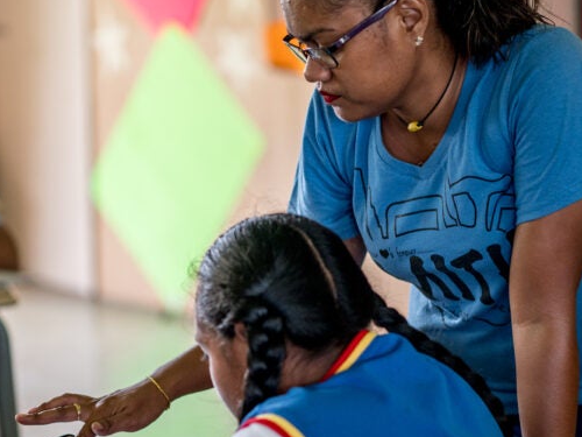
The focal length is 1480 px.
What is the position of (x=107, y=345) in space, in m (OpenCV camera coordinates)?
(-0.63, 0.44, 5.07)

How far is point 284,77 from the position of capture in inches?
196

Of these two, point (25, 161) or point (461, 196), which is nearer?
point (461, 196)

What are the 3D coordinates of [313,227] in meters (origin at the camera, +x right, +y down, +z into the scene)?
(0.02, 0.01, 1.44)

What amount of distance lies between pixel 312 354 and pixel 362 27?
0.38 m

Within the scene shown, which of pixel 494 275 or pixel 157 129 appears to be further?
pixel 157 129

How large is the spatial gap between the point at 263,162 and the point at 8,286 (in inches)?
83.1

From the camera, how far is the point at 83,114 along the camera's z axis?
570 cm

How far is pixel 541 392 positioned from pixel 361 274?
0.29 m

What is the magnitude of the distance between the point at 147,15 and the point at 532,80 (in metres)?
3.90

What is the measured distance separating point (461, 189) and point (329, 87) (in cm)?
19

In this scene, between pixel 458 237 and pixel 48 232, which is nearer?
pixel 458 237

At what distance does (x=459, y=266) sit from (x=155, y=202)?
12.6 feet

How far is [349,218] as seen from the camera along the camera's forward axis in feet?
6.09

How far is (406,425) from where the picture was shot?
1.35m

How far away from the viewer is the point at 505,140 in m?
1.65

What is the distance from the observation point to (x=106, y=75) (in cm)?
560

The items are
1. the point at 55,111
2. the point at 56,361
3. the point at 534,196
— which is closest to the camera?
the point at 534,196

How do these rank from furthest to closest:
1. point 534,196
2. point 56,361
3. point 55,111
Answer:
point 55,111, point 56,361, point 534,196

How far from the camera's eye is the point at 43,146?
19.5ft

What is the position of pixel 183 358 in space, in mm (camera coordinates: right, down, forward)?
(-131, 170, 1796)

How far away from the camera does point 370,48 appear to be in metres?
1.61

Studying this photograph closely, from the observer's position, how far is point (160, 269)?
5.51 m
